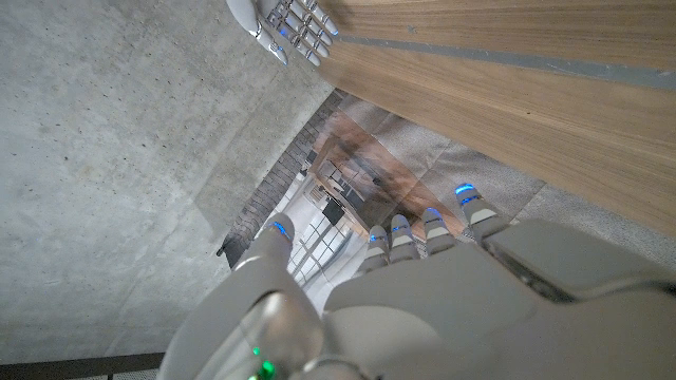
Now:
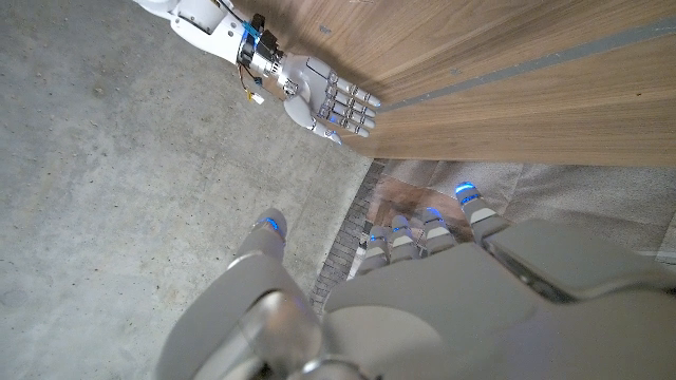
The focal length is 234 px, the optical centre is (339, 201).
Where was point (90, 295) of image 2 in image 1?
out of view
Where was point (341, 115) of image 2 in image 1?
[294, 30]
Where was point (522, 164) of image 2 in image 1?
[449, 139]
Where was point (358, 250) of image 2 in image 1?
[298, 175]
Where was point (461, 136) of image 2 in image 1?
[409, 96]
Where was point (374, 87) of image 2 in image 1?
[340, 10]
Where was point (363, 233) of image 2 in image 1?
[306, 161]
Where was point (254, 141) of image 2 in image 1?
[199, 19]
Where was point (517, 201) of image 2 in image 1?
[434, 169]
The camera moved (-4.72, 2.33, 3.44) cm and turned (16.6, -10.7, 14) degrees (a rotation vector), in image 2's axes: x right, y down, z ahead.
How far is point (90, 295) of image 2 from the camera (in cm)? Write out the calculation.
Same point in image 1: out of view, so can't triangulate
Depth by eye ≈ 68.4 cm
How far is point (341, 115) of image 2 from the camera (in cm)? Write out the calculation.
Same point in image 1: (294, 30)
Lens distortion: small, but non-square pixels can throw off triangulation
Depth by eye ≈ 46.6 cm
